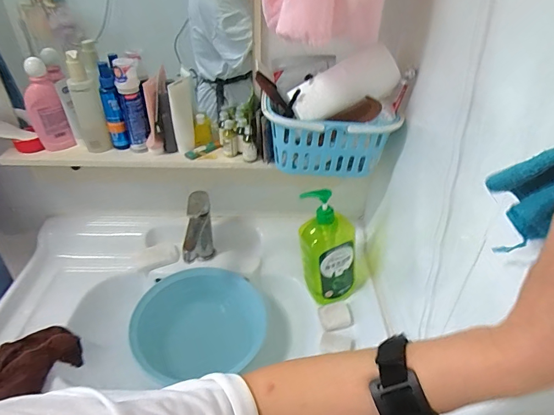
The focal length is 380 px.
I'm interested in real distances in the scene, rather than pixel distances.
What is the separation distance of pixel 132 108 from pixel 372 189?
22.21 inches

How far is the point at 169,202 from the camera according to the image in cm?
95.4

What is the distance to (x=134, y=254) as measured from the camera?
3.061ft

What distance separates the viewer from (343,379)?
297mm

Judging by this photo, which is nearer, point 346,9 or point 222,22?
point 346,9

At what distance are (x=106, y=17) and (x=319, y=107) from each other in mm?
1703

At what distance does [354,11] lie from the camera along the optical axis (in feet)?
1.733

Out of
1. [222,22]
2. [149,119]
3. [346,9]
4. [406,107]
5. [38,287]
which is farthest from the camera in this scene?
[222,22]

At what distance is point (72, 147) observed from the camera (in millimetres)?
792

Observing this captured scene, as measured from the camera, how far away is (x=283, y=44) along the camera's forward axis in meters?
0.691

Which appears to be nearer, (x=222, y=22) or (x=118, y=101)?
(x=118, y=101)

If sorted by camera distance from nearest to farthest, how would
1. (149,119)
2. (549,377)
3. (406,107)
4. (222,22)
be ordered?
(549,377) < (406,107) < (149,119) < (222,22)

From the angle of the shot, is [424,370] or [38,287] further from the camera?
[38,287]

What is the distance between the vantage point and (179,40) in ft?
4.522

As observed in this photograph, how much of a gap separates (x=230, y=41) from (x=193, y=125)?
2.039ft

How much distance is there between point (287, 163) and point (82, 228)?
55.8 centimetres

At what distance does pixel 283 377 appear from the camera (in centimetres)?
31.4

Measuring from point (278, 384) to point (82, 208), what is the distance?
81.6 cm

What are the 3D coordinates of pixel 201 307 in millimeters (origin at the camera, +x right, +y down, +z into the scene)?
(-176, 235, 892)

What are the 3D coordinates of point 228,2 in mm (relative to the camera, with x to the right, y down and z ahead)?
(-155, -660, 1225)

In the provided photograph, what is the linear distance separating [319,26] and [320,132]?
190 mm

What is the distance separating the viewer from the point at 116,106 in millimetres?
738

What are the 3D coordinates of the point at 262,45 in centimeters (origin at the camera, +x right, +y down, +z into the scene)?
(-2.6, -30.1, 70.5)
